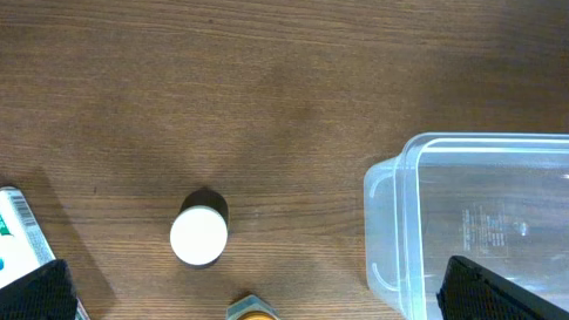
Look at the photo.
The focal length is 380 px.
Find the distance between the surface at (79,167) and the camera.
297 mm
Estimate depth: the surface at (330,314).
317 mm
What's the spatial distance between the surface at (285,25) and the surface at (79,167)?
216 mm
Please report the distance between the lens and the surface at (285,25).
344 mm
What's the range from the camera to the surface at (298,149)?
330 mm
The surface at (299,177) is less than 100 mm from camera, true?
no
